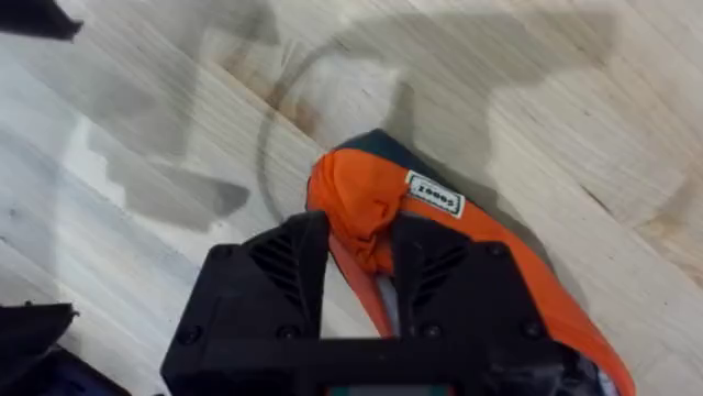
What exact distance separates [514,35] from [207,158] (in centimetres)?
21.8

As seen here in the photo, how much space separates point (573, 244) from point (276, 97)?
226 millimetres

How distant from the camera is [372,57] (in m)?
0.254

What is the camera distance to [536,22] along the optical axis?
0.239 metres

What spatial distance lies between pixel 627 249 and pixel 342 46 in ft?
0.768

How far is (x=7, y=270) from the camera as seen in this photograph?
13.07 inches

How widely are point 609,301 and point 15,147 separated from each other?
0.447 meters

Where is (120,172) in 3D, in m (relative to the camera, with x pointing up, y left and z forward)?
(0.015, 0.174, 0.296)

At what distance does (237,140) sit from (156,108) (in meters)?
0.060

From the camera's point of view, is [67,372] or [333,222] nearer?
[333,222]

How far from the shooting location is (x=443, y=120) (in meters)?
0.261

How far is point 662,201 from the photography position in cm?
26.1

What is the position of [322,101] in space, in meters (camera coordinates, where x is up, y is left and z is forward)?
(0.060, 0.022, 0.266)

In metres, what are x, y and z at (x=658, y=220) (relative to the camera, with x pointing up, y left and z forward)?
(-0.019, -0.200, 0.265)

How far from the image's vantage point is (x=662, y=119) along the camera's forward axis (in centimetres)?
24.7

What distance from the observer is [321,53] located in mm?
257

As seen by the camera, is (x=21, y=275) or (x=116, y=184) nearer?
(x=116, y=184)

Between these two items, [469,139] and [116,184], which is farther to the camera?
[116,184]

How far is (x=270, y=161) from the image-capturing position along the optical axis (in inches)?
11.07

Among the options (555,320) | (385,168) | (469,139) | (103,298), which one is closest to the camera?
(555,320)

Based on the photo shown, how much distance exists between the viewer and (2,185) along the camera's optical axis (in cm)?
30.9

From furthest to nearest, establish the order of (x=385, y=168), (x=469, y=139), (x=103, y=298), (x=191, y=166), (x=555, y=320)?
(x=103, y=298), (x=191, y=166), (x=469, y=139), (x=385, y=168), (x=555, y=320)

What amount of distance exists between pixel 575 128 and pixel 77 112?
33.9 centimetres
